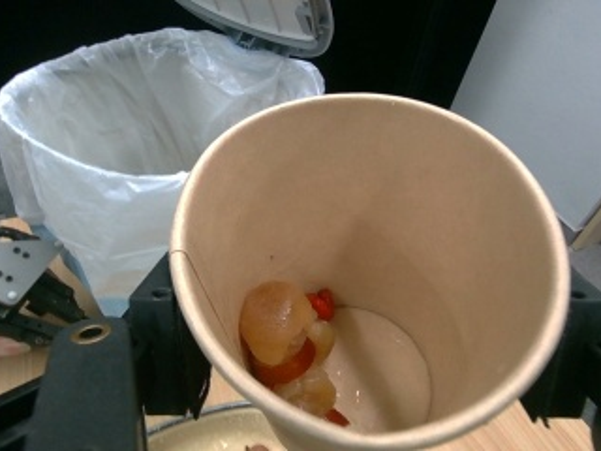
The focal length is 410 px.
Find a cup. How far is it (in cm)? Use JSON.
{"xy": [357, 196], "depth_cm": 12.7}
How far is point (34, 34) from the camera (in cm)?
107.3
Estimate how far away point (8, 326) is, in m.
0.324
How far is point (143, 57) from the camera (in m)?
0.366
